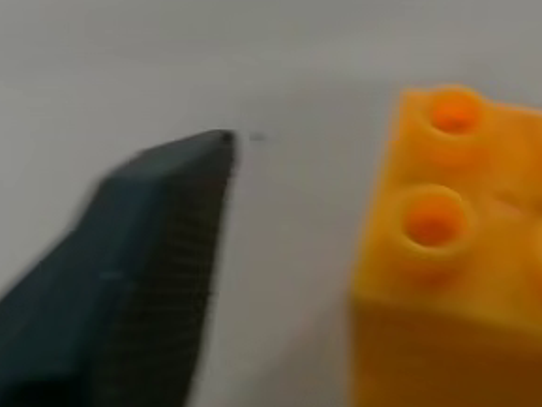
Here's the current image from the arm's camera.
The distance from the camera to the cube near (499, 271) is 0.085 metres.
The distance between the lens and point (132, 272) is 0.070 metres.
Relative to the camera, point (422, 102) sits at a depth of 0.099 metres.
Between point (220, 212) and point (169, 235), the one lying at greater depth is point (220, 212).
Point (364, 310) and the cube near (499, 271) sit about 0.017 metres from each other.
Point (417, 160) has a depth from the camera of 0.096 metres.
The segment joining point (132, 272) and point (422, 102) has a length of 0.048 metres.
